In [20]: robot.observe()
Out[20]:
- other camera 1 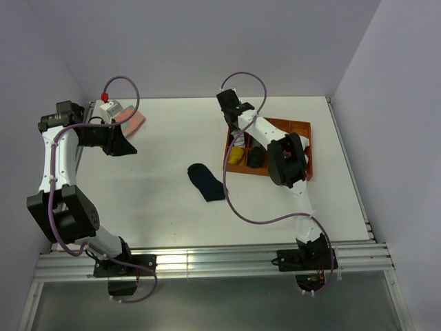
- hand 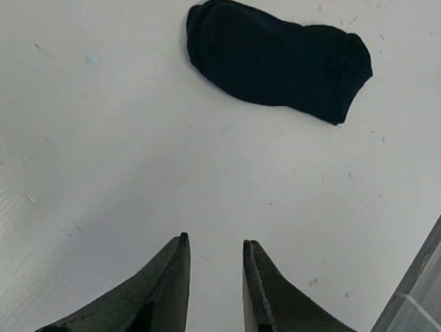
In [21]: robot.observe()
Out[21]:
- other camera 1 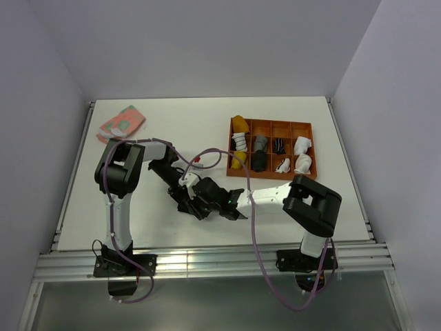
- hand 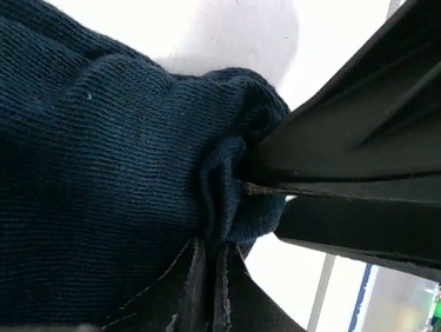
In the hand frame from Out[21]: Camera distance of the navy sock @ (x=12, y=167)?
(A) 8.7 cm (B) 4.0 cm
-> A
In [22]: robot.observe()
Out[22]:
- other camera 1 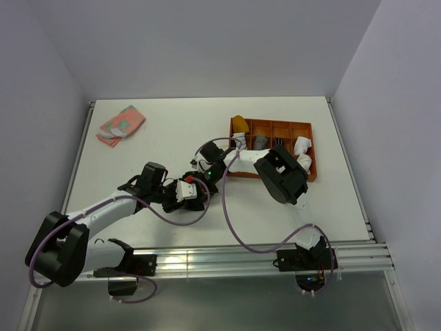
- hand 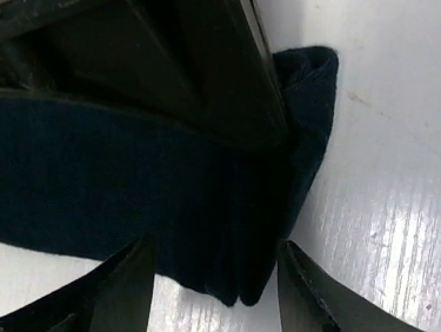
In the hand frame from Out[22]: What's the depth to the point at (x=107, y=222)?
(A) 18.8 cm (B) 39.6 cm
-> A
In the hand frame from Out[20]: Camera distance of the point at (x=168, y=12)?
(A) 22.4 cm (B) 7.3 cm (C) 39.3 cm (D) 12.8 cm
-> C
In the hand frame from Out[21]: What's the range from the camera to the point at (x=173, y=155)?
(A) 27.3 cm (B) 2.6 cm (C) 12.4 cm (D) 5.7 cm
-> C
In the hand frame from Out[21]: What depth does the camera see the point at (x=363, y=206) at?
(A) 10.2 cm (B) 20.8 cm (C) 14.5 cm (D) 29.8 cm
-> C
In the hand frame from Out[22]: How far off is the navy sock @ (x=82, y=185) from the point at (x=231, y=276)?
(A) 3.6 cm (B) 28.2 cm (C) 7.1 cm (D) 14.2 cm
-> C
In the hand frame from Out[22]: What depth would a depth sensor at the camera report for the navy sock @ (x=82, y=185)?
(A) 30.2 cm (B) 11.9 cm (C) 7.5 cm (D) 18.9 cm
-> D
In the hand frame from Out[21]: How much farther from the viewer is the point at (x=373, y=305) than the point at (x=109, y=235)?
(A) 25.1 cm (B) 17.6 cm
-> A
